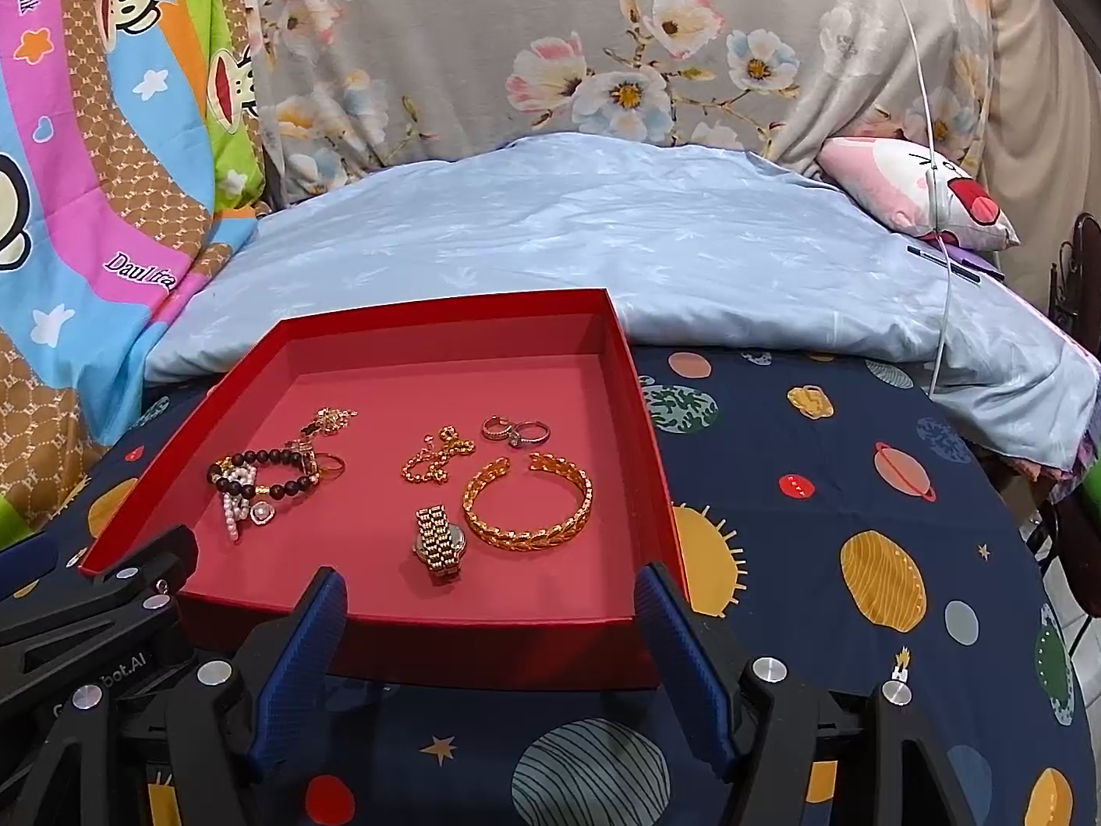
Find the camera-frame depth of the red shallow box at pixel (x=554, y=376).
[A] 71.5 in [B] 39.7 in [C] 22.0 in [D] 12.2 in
[D]
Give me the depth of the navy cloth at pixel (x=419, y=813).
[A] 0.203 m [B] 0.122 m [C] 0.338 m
[B]
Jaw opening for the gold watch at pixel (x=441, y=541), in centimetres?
2.0 cm
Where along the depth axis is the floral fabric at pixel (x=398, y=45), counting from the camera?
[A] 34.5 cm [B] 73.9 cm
[B]
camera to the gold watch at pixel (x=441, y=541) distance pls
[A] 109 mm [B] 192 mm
[B]
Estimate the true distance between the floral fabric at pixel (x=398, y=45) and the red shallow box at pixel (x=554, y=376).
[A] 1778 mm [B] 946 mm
[B]
